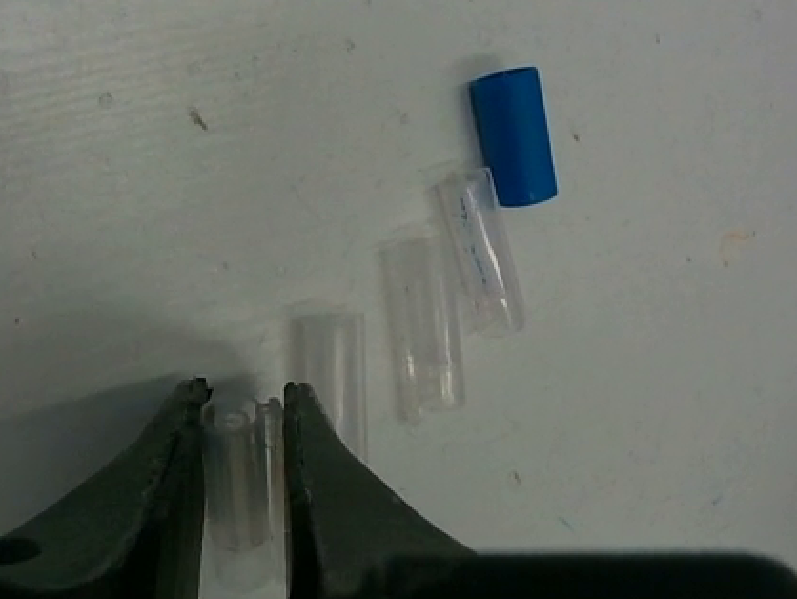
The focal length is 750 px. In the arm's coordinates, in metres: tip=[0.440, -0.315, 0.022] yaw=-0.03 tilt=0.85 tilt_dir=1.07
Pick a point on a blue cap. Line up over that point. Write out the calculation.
Blue cap: pixel (506, 100)
Spot straight below the gripper: (239, 379)
Error right in the picture ≈ 0.062 m
Error up in the picture ≈ 0.061 m
Picture right, in the arm's axes = (cos(yaw), sin(yaw)) = (cos(-0.03), sin(-0.03)) = (1.000, -0.030)
Picture up, in the arm's axes = (-sin(yaw), cos(yaw)) = (0.030, 1.000)
Move = error right * picture right + error up * picture up = 0.062 * (1.000, -0.030) + 0.061 * (0.030, 1.000) = (0.064, 0.059) m
New position = tip + move = (0.440, -0.315) + (0.064, 0.059) = (0.504, -0.256) m
Length of the move = sqrt(0.064^2 + 0.059^2) = 0.087 m
Lined up before moving (within 0.02 m)? 0.087 >= 0.02, so no
